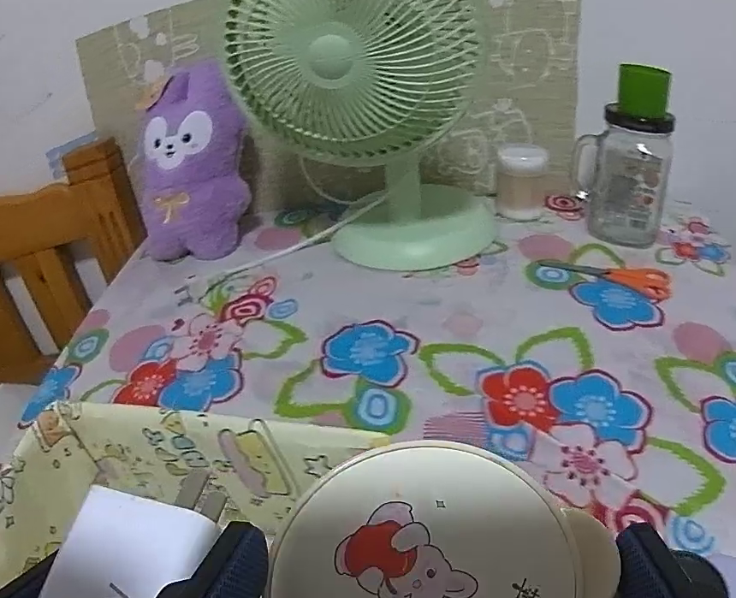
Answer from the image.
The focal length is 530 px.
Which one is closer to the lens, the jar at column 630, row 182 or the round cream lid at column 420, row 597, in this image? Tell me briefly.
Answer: The round cream lid, it seems.
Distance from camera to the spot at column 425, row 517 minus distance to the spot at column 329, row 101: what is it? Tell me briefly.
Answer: Something like -27 centimeters.
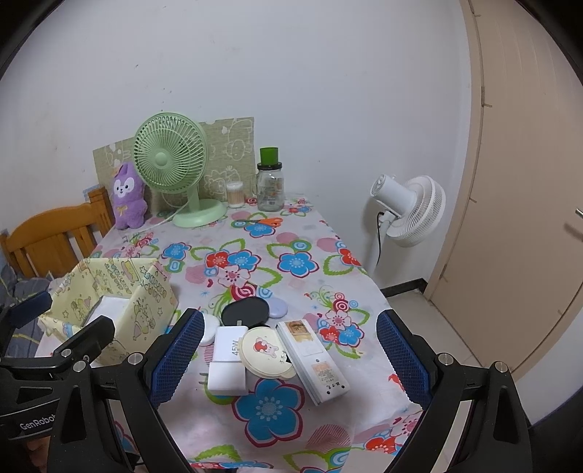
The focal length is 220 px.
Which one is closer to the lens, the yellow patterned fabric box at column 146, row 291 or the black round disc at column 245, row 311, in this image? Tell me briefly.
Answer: The yellow patterned fabric box, it seems.
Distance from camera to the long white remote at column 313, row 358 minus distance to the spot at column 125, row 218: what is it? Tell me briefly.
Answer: Something like -33 centimeters.
